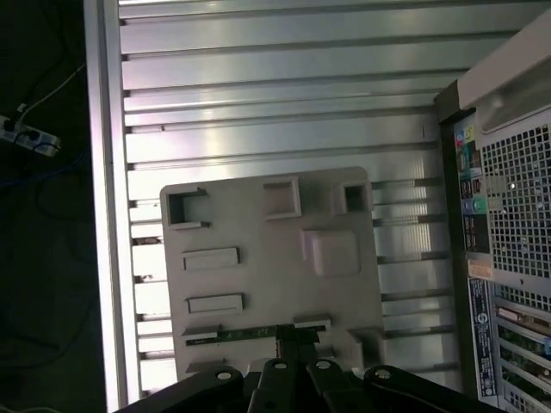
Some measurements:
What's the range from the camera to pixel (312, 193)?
The depth is 35.7 centimeters.
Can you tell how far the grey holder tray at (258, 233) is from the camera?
It's roughly 35.3 centimeters from the lens.
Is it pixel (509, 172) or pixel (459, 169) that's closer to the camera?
Pretty sure it's pixel (509, 172).
